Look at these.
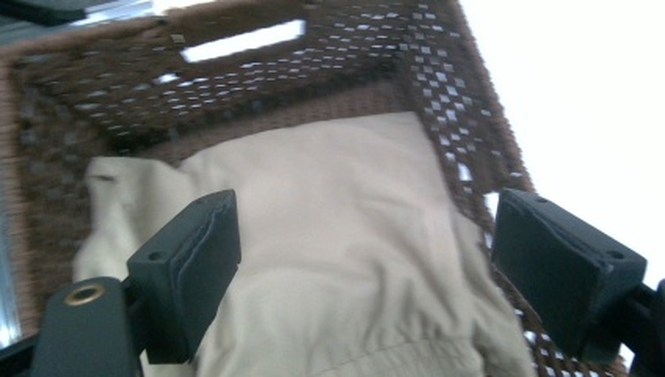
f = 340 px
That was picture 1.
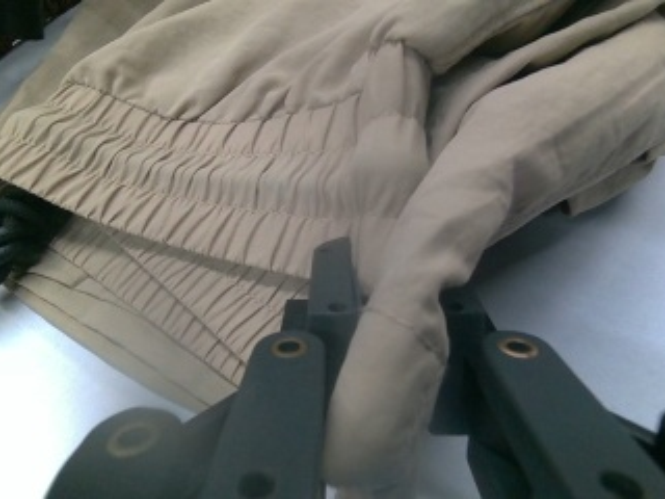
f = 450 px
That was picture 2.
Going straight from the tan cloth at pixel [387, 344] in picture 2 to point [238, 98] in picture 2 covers 14.1 cm.
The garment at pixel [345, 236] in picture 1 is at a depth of 25.7 cm.
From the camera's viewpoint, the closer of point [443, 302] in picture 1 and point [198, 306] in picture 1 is point [198, 306] in picture 1.
